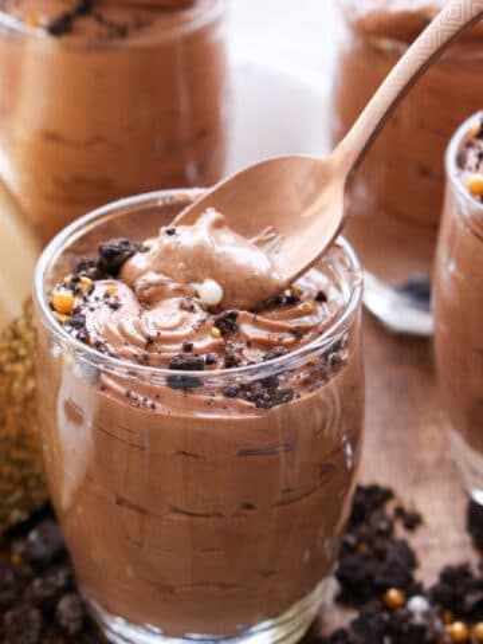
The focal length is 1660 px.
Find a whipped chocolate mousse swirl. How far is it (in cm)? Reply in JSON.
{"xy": [176, 305], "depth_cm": 35.1}
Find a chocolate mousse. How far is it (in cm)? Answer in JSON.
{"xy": [200, 428], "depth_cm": 33.2}
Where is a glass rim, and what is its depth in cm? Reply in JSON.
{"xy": [168, 373], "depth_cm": 32.8}
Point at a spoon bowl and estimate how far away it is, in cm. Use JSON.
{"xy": [282, 209], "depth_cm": 37.7}
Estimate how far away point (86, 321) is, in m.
0.349
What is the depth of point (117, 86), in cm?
47.2
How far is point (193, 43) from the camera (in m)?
0.477
